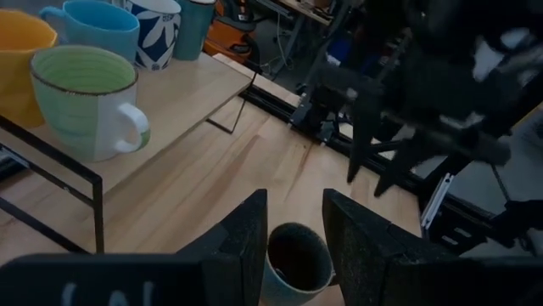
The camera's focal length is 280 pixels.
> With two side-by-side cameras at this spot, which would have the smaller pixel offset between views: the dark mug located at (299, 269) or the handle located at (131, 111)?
the dark mug
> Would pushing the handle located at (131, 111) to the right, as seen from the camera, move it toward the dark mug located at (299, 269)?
yes
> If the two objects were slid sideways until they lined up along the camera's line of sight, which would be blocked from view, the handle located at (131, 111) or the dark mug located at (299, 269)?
the dark mug
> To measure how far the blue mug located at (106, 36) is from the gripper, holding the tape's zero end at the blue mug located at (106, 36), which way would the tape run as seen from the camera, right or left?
right
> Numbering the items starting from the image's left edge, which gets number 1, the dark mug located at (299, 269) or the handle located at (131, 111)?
the handle
